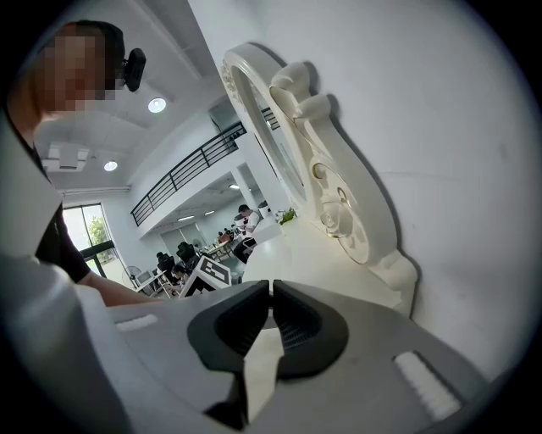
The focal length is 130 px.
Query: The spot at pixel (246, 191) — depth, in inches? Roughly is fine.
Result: 143 inches.
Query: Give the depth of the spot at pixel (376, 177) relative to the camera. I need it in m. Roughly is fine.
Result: 0.12 meters.
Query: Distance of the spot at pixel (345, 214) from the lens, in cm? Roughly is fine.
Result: 18 centimeters.
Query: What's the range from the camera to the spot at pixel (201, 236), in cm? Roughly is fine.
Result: 553 centimeters.
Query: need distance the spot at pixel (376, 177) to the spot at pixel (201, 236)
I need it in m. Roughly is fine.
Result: 6.45 meters.
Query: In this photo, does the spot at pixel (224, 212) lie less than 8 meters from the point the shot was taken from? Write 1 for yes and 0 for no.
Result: 1
